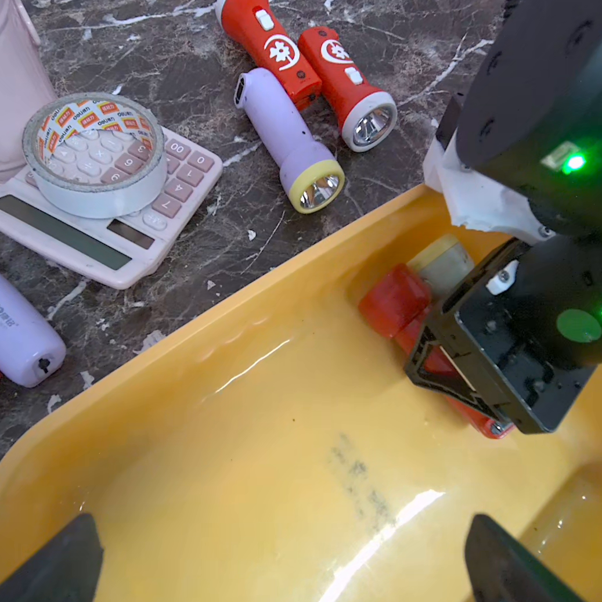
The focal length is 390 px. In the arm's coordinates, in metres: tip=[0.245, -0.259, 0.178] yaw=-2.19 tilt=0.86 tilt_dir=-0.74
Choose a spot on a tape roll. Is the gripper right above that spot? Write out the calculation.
Tape roll: at (82, 114)
Spot straight below the gripper: (248, 501)
Gap right in the picture ≈ -0.132 m
Gap up in the picture ≈ 0.249 m
Picture right, in the arm's axes = (cos(yaw), sin(yaw)) = (cos(-2.19), sin(-2.19)) = (-0.580, -0.814)
Picture up, in the arm's axes = (-sin(yaw), cos(yaw)) = (0.814, -0.580)
Move = gap right × picture right + gap up × picture up = -0.132 × (-0.580, -0.814) + 0.249 × (0.814, -0.580) = (0.279, -0.037) m
Goal = tip + move = (0.245, -0.259) + (0.279, -0.037) = (0.524, -0.296) m
Distance to move = √(0.279² + (-0.037)²) = 0.281 m
Lined up (within 0.02 m)? 0.281 ≥ 0.02, so no
